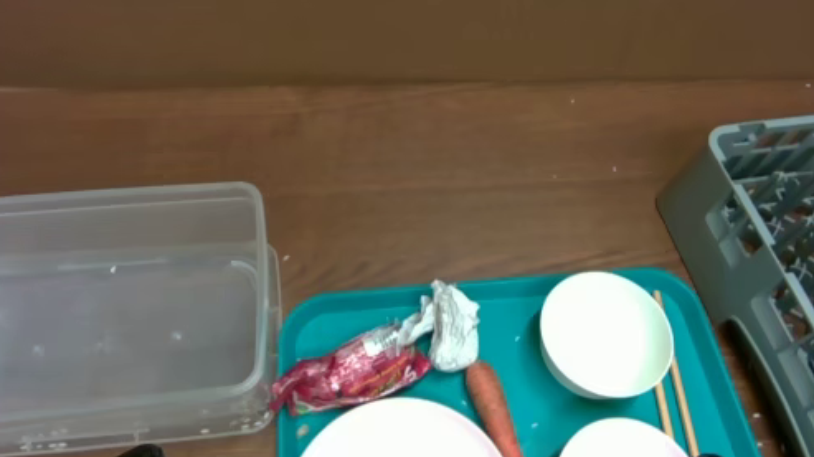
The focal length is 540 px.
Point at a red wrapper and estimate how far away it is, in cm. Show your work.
Location: (340, 380)
Edge pixels: (271, 408), (412, 348)
Size in pixels = sqrt((412 - 271)**2 + (408 - 348)**2) = 153 px
Physical size ~ 13.0 cm
Depth = focal length * physical size / size in pixels = 540 * 13.0 / 153 = 45.9 cm
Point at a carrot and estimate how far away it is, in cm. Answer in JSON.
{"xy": [481, 376], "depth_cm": 46.9}
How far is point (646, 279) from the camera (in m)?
0.549
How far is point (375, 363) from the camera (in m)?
0.474
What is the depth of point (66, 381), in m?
0.467
